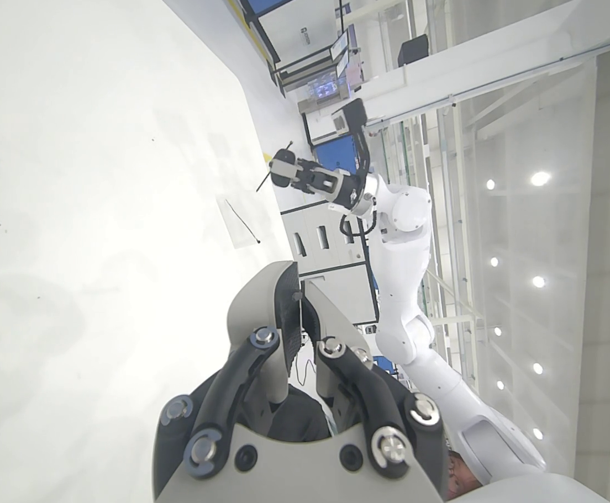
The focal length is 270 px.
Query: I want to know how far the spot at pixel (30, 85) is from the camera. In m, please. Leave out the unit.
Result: 0.199
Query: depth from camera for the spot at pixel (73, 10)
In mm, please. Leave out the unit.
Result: 254
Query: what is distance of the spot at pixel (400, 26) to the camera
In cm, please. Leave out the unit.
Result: 400.3
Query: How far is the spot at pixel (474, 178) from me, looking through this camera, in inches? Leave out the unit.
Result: 173.6
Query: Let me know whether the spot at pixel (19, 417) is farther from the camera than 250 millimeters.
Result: Nope.
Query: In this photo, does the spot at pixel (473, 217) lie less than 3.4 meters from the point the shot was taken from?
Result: Nope.
